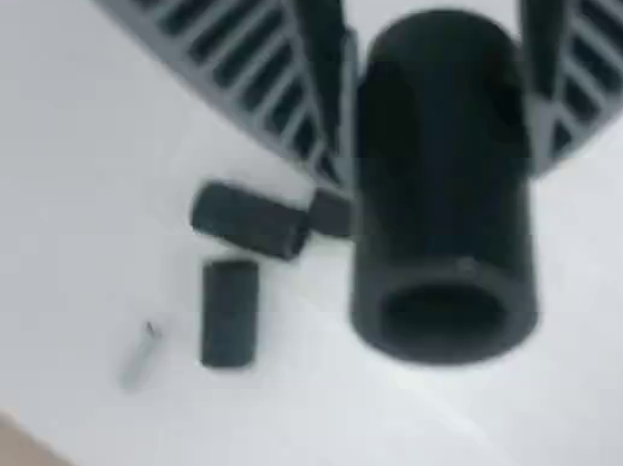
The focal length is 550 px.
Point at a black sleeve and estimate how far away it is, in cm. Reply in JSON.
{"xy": [444, 200], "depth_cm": 10.3}
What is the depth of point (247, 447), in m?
0.291
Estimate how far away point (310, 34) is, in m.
0.098
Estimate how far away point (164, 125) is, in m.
0.350
